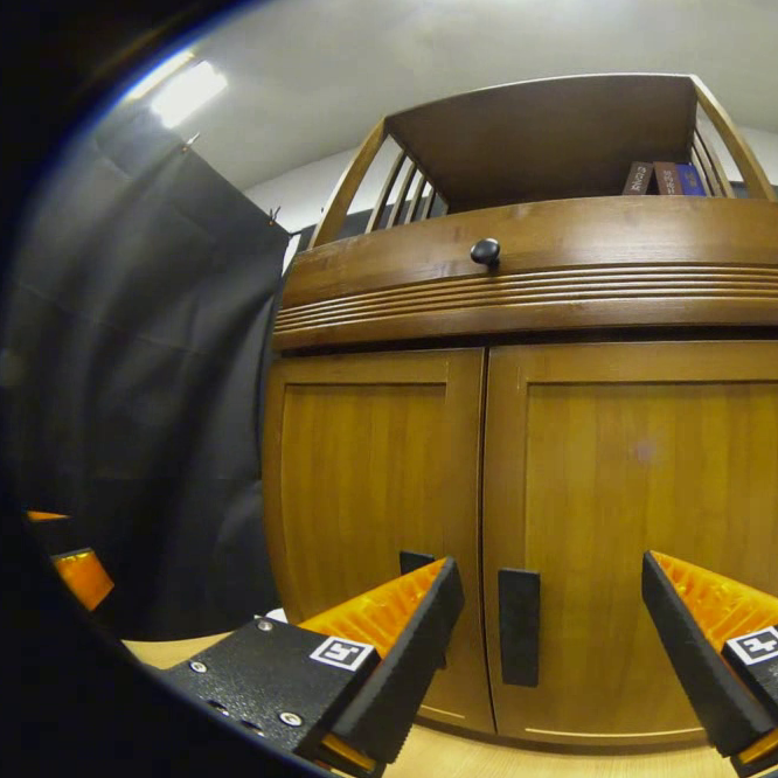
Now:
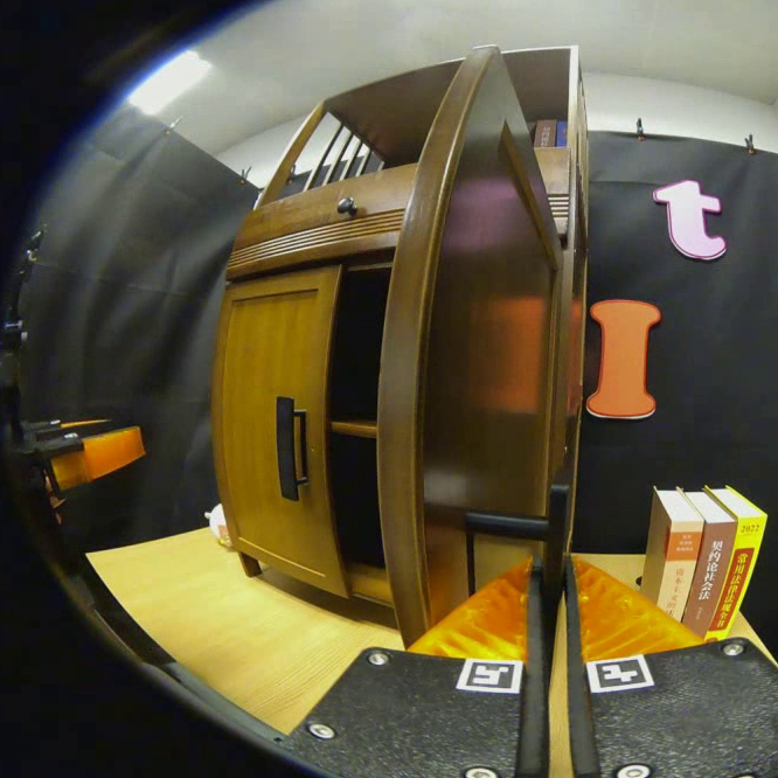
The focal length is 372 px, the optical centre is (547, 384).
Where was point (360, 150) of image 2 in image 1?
[423, 188]
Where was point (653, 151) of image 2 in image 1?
hidden
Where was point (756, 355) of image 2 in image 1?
out of view
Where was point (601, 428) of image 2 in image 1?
hidden
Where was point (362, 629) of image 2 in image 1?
[500, 753]
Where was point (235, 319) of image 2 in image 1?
[292, 410]
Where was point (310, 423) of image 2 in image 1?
hidden
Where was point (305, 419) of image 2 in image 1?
hidden
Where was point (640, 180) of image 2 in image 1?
hidden
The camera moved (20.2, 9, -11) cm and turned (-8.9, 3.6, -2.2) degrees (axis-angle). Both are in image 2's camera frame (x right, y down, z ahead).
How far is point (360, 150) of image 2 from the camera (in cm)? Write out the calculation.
In image 1: (423, 188)
Lens distortion: too large to triangulate
Depth by eye ~ 72.5 cm
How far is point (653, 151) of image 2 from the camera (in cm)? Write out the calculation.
In image 1: hidden, so can't triangulate
Depth by eye ~ 92.8 cm
